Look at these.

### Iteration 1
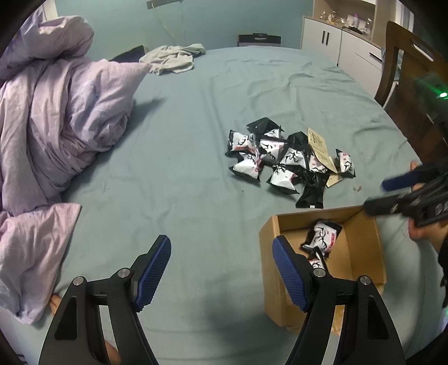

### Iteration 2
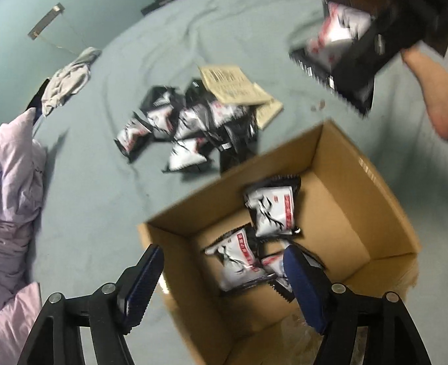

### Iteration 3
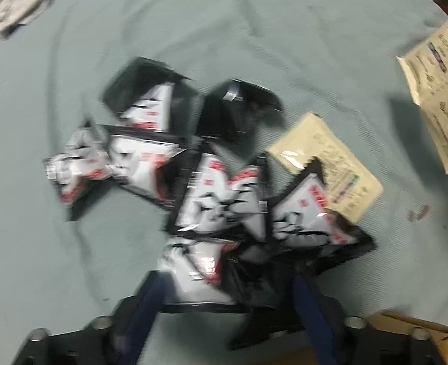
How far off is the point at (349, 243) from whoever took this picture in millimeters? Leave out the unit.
115
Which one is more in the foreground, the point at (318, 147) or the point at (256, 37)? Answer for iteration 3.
point at (318, 147)
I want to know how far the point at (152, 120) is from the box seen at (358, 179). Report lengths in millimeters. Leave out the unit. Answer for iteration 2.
244
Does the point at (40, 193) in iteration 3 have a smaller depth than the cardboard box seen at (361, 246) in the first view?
Yes.
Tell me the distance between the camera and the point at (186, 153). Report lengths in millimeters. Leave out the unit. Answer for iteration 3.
127
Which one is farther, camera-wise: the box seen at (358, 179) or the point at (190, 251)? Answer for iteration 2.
point at (190, 251)
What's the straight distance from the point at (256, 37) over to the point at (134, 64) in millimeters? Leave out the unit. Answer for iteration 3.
111
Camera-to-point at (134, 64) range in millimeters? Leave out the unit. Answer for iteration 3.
157
